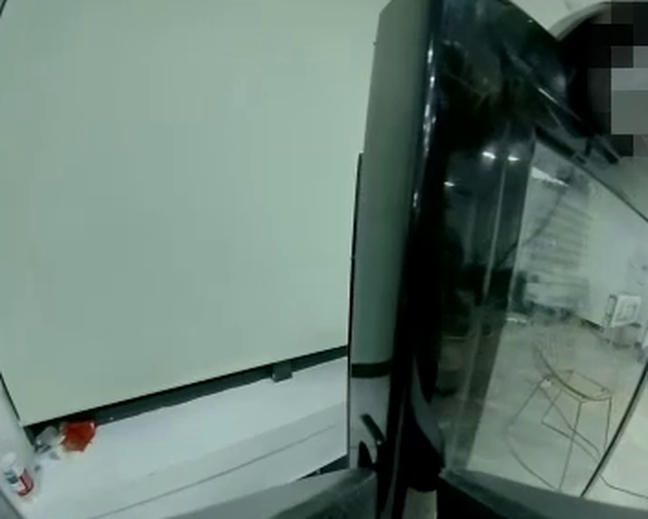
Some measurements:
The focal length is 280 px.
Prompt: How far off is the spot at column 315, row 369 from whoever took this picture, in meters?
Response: 1.123 meters

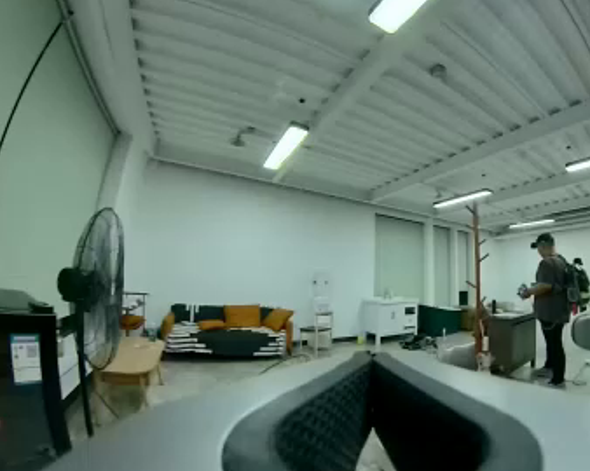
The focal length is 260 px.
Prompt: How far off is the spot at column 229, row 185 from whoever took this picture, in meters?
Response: 4.279 meters

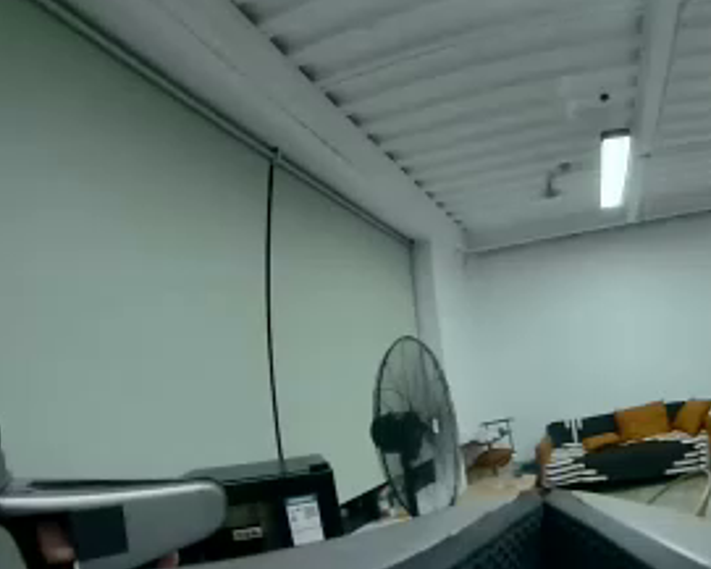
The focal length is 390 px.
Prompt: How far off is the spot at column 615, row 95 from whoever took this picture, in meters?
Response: 2.082 meters

